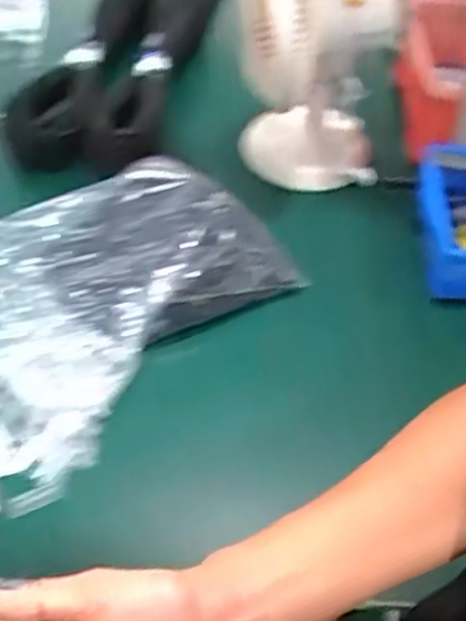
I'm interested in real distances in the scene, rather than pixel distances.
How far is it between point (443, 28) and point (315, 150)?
26.5cm

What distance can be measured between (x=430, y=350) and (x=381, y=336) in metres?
0.066

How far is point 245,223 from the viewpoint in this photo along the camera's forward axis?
87.9cm

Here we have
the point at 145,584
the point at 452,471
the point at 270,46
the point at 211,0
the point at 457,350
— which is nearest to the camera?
the point at 145,584

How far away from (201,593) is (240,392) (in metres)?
0.509

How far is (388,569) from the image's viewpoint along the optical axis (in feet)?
1.464

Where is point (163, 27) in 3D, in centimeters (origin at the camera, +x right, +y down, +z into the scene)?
(-10.2, -41.7, 113.8)

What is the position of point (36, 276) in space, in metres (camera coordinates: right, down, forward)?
(-0.218, -0.037, 0.855)

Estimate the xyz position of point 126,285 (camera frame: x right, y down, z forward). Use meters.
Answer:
(-0.116, -0.027, 0.840)

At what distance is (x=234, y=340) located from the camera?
0.899 m

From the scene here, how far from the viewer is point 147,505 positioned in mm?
893

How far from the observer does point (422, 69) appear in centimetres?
110.6

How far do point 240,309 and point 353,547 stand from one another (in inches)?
19.08

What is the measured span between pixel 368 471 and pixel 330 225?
0.560 m

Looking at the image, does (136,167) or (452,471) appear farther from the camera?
(136,167)

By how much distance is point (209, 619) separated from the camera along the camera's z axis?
405 mm

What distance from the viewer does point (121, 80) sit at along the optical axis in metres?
1.096

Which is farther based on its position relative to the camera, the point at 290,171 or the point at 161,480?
the point at 290,171

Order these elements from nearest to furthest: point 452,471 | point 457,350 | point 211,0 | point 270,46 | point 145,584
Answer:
1. point 145,584
2. point 452,471
3. point 270,46
4. point 457,350
5. point 211,0

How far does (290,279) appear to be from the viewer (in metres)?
0.919

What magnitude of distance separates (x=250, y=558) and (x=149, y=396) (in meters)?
0.460

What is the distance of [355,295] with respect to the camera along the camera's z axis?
3.095ft

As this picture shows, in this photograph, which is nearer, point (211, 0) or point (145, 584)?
point (145, 584)
